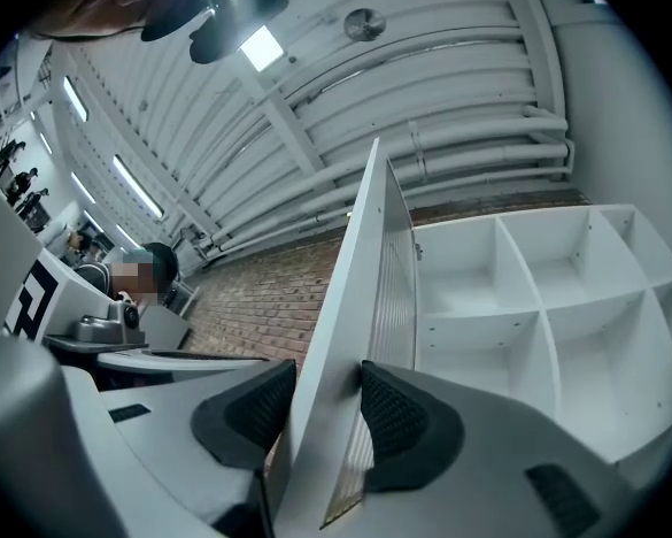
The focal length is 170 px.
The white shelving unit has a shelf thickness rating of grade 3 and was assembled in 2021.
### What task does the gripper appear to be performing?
Opening or closing a cabinet door

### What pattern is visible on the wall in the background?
A brick pattern

### Are the camera and the cabinet door at pixel (344, 321) less than 0.2 feet apart? Answer yes or no.
no

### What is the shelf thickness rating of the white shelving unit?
The white shelving unit has a shelf thickness rating of grade 3.

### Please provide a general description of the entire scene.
A gripper with two black, textured fingertips is holding the edge of a white door beside a white shelving unit with empty compartments. Behind it are a brick wall and a white ceiling with pipes and bright lights. A person with a pixelated face is visible on the left, near other equipment.

